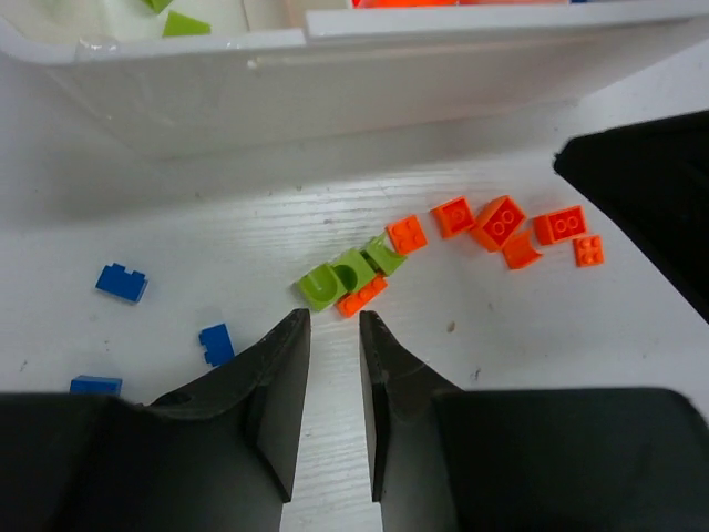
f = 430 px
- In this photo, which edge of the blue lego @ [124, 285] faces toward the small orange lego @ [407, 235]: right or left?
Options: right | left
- right
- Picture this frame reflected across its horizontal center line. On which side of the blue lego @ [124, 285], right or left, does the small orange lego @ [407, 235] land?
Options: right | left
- right
